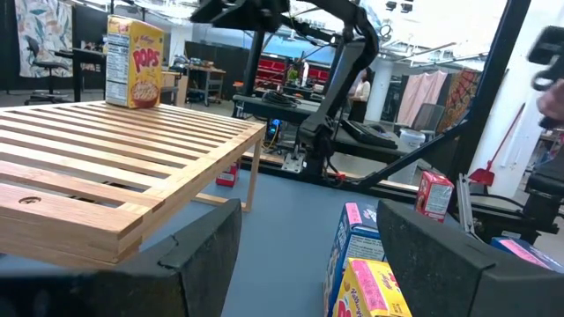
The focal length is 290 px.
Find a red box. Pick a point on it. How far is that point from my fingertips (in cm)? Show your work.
Where the fingertips would meet: at (311, 211), depth: about 11.0 cm
Red box: at (435, 186), depth: about 53.1 cm
Ahead = object depth - fingertip depth = 53.1 - 11.0 = 42.1 cm
Right of the fingertips: about 27.3 cm
Down from the fingertips: about 2.8 cm
Total distance = sqrt(ahead^2 + right^2 + down^2) = sqrt(42.1^2 + 27.3^2 + 2.8^2) = 50.3 cm
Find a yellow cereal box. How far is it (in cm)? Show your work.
Location: (134, 77)
Opposite edges: (107, 61), (161, 63)
Apparent size = sqrt((161 - 107)^2 + (63 - 61)^2) = 54 px
Real size: about 7.9 cm
Depth = focal length * real size / apparent size = 290 * 7.9 / 54 = 42.4 cm
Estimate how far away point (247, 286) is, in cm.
35.4
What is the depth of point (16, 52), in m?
3.441
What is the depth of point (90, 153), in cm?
21.7
